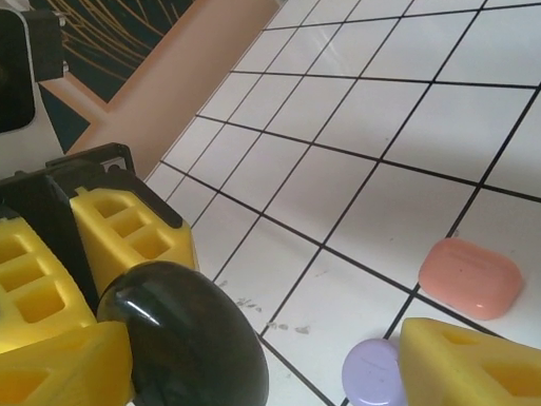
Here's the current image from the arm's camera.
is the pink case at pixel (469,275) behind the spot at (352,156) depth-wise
No
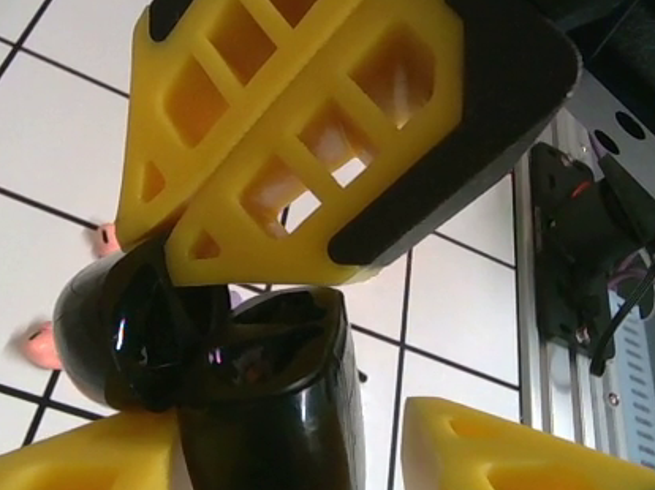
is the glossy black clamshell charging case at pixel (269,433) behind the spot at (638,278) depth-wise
No
